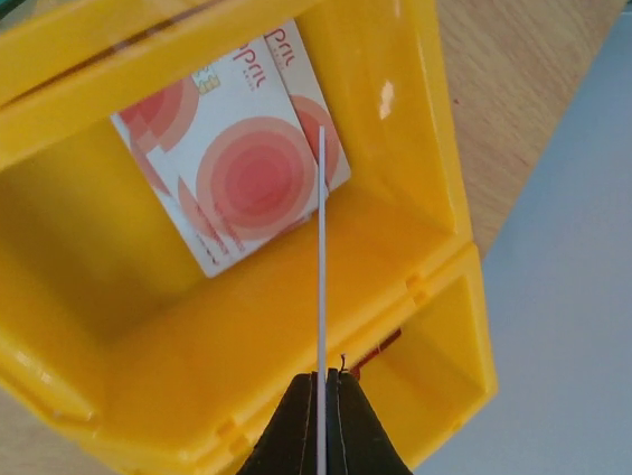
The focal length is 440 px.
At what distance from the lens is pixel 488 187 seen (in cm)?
30.2

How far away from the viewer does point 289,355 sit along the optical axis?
161mm

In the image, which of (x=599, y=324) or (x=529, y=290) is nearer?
(x=599, y=324)

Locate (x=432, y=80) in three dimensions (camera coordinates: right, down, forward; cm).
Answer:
(3.7, -5.0, 13.9)

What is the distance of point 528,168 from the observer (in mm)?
317

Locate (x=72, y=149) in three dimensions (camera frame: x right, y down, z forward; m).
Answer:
(-0.090, -0.032, 0.162)

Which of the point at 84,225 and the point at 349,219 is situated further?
the point at 349,219

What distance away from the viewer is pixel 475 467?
0.327 m

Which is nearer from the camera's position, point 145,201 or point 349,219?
point 145,201

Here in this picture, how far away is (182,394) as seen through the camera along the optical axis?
163 millimetres

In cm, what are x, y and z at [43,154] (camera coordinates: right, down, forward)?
(-9.8, -3.0, 15.8)

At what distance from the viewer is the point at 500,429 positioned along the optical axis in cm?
32.1

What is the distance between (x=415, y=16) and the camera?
0.126m

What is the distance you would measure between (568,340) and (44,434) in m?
0.320

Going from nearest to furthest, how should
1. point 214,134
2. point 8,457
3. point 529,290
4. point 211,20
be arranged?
point 211,20, point 214,134, point 8,457, point 529,290

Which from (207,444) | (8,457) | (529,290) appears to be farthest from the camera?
(529,290)

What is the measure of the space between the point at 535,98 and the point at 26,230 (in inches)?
11.78

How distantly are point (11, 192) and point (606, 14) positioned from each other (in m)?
0.367

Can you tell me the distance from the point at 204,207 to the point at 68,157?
0.171 feet

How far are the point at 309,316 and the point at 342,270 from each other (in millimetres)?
25

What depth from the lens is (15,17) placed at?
0.124 m

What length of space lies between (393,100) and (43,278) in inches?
5.97

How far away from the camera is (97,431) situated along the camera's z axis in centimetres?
16.1
